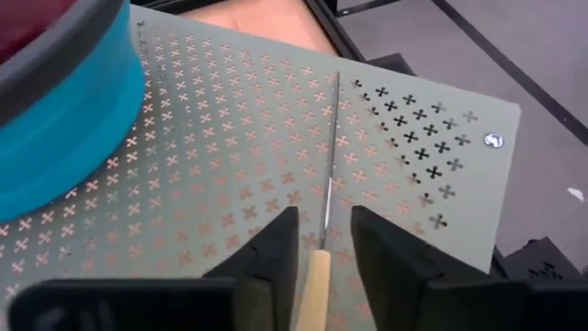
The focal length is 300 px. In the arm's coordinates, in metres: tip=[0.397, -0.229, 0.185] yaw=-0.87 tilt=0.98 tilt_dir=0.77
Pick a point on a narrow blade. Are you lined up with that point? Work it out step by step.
Narrow blade: at (330, 165)
Going straight down, the gripper lands at: (325, 247)
Offset right in the picture ≈ 0.004 m
Offset up in the picture ≈ 0.042 m
Picture right, in the arm's axes = (cos(yaw), sin(yaw)) = (cos(-0.87), sin(-0.87)) = (0.645, -0.764)
Picture up, in the arm's axes = (-sin(yaw), cos(yaw)) = (0.764, 0.645)
Move = offset right × picture right + offset up × picture up = 0.004 × (0.645, -0.764) + 0.042 × (0.764, 0.645) = (0.035, 0.024) m
Goal = tip + move = (0.397, -0.229) + (0.035, 0.024) = (0.432, -0.205) m
Distance to move = √(0.035² + 0.024²) = 0.042 m
Lined up (within 0.02 m)? 0.042 ≥ 0.02, so no
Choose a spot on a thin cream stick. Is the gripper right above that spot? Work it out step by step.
Thin cream stick: at (318, 275)
Going straight down, the gripper lands at: (325, 247)
Offset right in the picture ≈ -0.004 m
Offset up in the picture ≈ -0.012 m
Picture right, in the arm's axes = (cos(yaw), sin(yaw)) = (cos(-0.87), sin(-0.87)) = (0.645, -0.764)
Picture up, in the arm's axes = (-sin(yaw), cos(yaw)) = (0.764, 0.645)
Move = offset right × picture right + offset up × picture up = -0.004 × (0.645, -0.764) + (-0.012) × (0.764, 0.645) = (-0.012, -0.005) m
Goal = tip + move = (0.397, -0.229) + (-0.012, -0.005) = (0.385, -0.234) m
Distance to move = √((-0.012)² + (-0.005)²) = 0.013 m
Lined up (within 0.02 m)? 0.013 < 0.02, so yes
